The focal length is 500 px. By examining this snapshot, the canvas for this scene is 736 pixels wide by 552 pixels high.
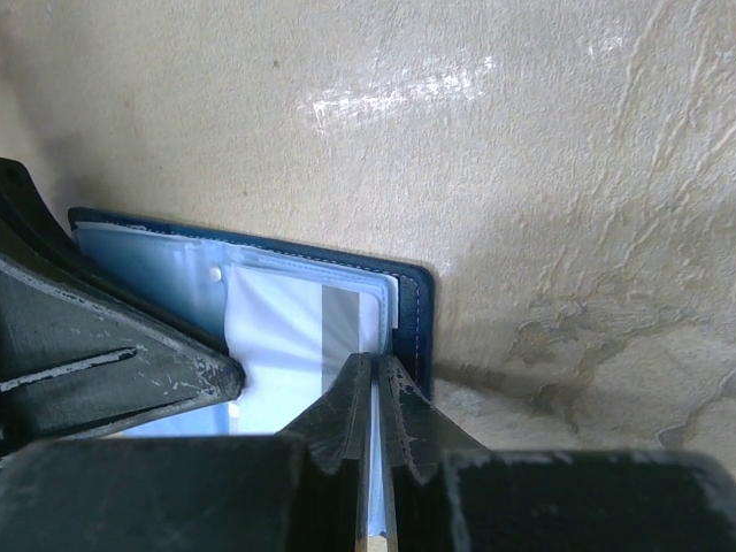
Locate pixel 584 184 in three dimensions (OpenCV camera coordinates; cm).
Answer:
(4.8, -2.0, 10.9)

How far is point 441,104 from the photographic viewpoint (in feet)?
0.392

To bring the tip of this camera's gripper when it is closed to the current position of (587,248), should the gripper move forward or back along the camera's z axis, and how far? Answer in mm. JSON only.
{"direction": "back", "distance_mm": 34}

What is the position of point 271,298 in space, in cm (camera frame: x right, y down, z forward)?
(-3.1, 0.7, 16.3)

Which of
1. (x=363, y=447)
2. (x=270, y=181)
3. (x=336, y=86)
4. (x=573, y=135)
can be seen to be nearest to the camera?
(x=363, y=447)

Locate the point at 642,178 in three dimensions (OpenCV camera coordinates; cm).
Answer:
(5.8, -2.1, 10.3)

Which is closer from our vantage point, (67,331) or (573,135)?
(573,135)

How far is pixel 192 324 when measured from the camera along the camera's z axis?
0.179 meters

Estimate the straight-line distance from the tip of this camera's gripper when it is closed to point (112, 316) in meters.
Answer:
0.086

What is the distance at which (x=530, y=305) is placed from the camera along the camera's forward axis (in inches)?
4.96

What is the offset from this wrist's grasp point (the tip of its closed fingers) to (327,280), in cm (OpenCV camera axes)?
(-1.5, -2.7, 0.4)

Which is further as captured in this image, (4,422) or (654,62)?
(4,422)

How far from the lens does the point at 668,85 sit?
9.5cm

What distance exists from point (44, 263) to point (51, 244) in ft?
0.057

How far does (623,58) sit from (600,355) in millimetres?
68

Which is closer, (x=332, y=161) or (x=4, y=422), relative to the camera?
(x=332, y=161)

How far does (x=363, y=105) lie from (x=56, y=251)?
120 mm

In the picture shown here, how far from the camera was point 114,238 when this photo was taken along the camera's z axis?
19.7 cm

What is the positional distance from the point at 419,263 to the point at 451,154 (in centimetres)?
3.1

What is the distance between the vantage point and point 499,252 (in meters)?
0.125

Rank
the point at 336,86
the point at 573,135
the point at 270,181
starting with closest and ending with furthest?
the point at 573,135, the point at 336,86, the point at 270,181

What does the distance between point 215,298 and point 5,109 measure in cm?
13.3

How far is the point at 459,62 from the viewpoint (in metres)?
0.114

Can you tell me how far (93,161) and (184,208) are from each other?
4.9 centimetres

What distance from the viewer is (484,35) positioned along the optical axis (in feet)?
0.358

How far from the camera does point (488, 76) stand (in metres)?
0.112

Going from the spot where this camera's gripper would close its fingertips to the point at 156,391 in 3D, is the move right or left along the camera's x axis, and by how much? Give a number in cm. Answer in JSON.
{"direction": "left", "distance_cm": 7.3}
